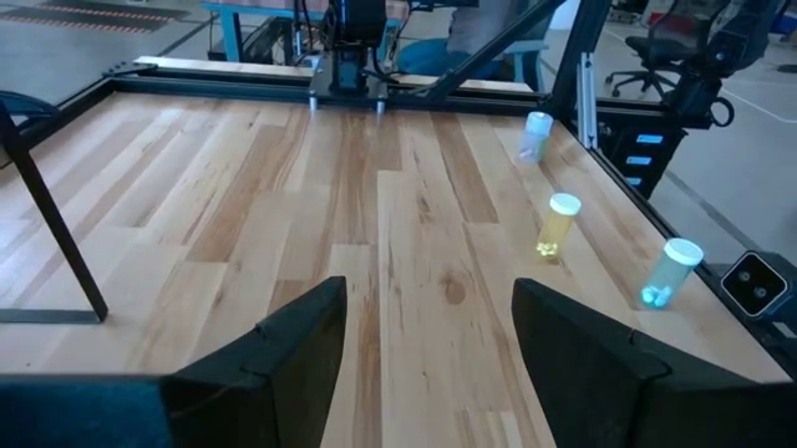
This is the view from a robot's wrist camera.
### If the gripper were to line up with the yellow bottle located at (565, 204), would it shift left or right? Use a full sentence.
Relative to my fingers, the yellow bottle located at (565, 204) is on my right.

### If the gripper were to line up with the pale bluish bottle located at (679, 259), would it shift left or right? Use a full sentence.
Relative to my fingers, the pale bluish bottle located at (679, 259) is on my right.

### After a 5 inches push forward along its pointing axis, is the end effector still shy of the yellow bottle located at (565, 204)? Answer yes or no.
Yes

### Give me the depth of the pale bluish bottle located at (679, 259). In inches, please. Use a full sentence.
The distance from the camera to the pale bluish bottle located at (679, 259) is 12.7 inches.

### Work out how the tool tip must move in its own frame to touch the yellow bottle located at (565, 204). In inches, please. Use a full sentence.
Go 5.5 inches to the right, 2.0 inches down and 10.0 inches forward.

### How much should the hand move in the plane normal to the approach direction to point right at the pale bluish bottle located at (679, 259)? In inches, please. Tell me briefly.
Shift 8.4 inches to the right and 3.1 inches down.

